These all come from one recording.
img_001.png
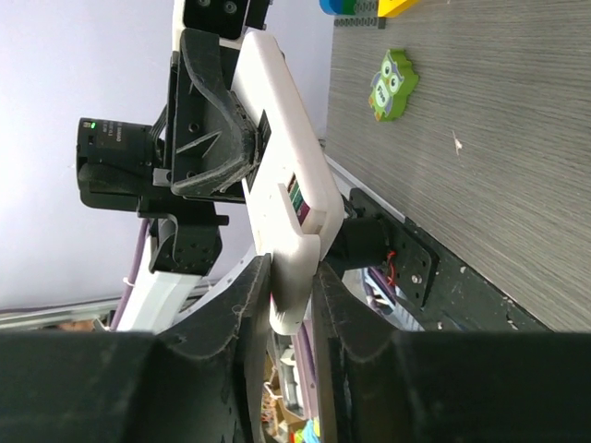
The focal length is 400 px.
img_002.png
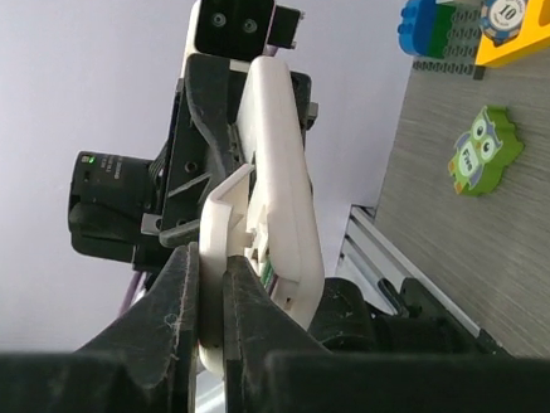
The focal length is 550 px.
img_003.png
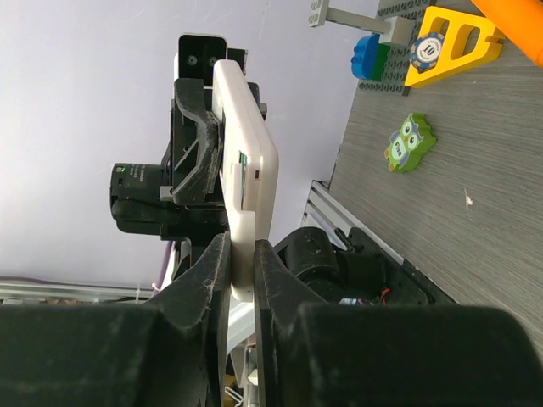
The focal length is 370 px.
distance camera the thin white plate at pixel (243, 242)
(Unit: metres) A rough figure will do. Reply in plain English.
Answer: Roughly 0.13 m.
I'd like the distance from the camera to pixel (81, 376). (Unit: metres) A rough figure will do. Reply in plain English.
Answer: Close to 0.03 m.
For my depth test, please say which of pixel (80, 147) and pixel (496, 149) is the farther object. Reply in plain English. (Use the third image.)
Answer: The more distant is pixel (80, 147).
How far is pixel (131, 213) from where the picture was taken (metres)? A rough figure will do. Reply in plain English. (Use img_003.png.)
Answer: Somewhere near 0.35 m.
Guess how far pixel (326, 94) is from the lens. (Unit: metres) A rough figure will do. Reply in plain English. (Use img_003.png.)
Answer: Approximately 0.72 m.
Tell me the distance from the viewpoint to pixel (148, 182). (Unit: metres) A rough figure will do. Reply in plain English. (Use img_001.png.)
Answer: Close to 0.31 m.
